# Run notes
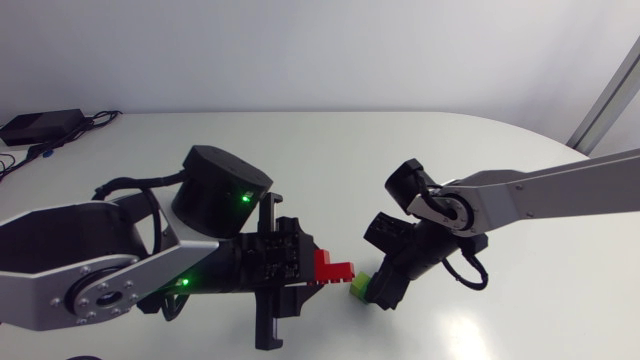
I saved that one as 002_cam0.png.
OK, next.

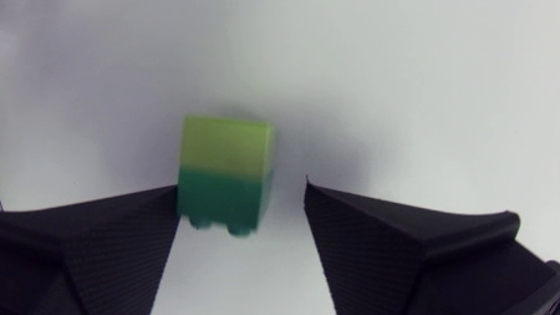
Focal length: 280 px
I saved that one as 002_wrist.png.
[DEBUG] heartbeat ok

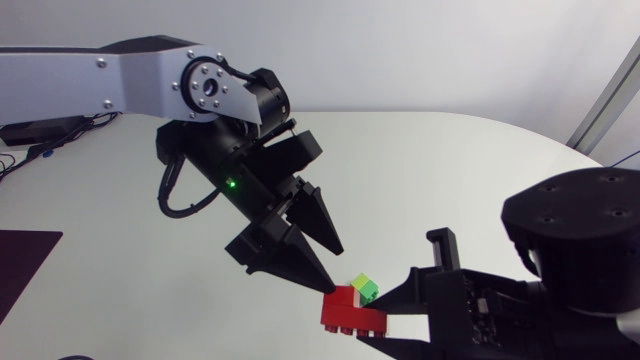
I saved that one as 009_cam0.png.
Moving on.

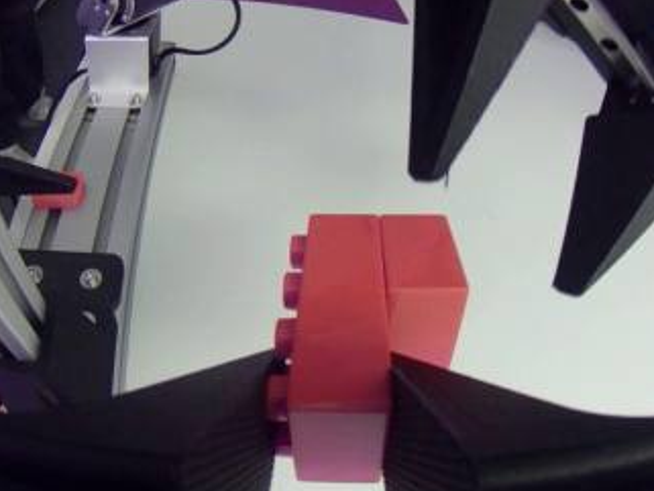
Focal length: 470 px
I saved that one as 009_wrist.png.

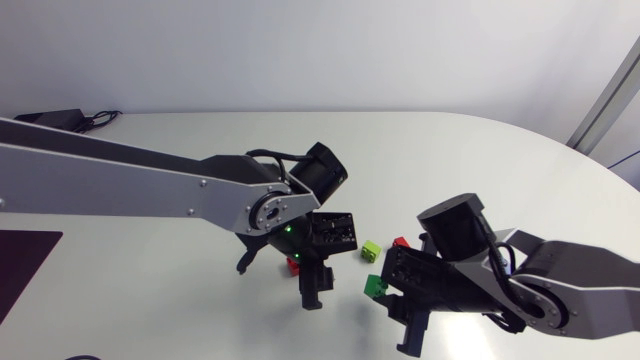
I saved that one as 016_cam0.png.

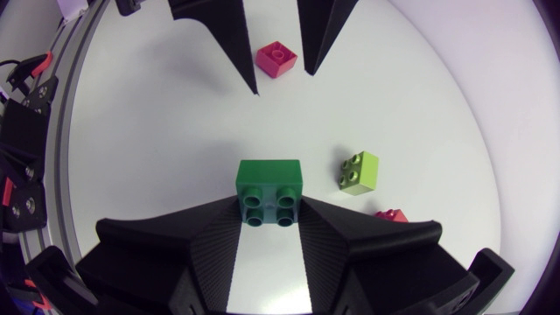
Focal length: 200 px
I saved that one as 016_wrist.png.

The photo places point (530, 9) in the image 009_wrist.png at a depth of 9 cm.
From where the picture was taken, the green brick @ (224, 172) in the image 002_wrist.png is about 10 cm away.
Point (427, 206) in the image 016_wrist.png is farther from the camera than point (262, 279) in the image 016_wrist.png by 6 cm.
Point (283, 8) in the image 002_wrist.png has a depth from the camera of 13 cm.
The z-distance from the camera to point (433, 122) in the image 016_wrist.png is 26 cm.
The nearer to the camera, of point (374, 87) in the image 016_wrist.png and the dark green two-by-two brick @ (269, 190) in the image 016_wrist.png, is the dark green two-by-two brick @ (269, 190) in the image 016_wrist.png.
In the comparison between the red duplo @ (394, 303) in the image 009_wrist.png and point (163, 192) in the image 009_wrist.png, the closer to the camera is the red duplo @ (394, 303) in the image 009_wrist.png.
